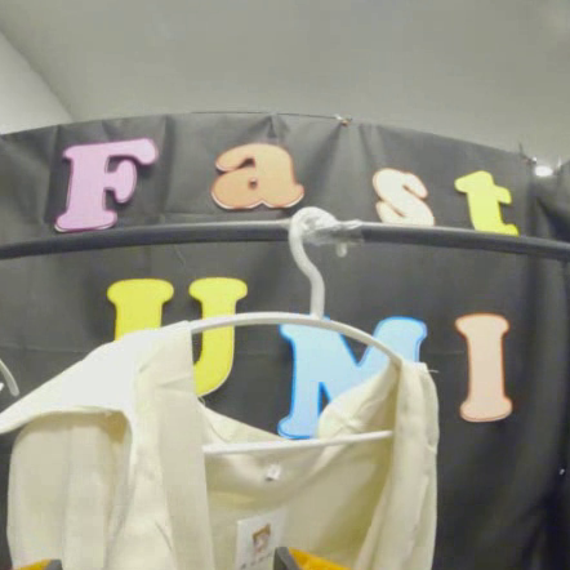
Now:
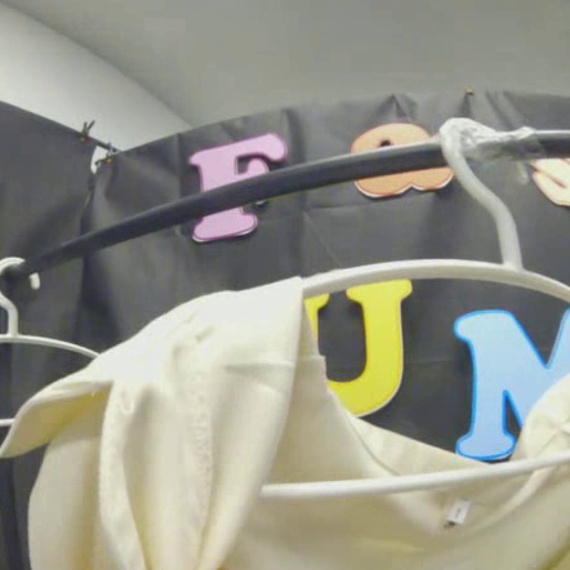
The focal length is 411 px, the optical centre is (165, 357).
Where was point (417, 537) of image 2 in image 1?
[248, 489]
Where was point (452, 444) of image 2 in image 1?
[274, 424]
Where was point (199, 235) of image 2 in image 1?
[61, 225]
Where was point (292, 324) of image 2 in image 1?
[176, 356]
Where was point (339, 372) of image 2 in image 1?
hidden
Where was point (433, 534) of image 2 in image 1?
[259, 487]
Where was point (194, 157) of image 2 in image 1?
[68, 151]
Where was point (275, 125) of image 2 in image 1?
[152, 131]
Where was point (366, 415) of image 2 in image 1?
[206, 396]
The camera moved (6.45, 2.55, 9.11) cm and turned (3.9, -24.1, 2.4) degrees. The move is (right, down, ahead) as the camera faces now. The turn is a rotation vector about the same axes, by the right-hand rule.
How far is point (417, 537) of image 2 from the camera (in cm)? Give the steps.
In image 1: (248, 489)
Lens distortion: too large to triangulate
Estimated depth ≈ 17.0 cm
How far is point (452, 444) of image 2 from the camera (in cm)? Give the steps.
In image 1: (274, 424)
Lens distortion: too large to triangulate
Estimated depth ≈ 61.2 cm
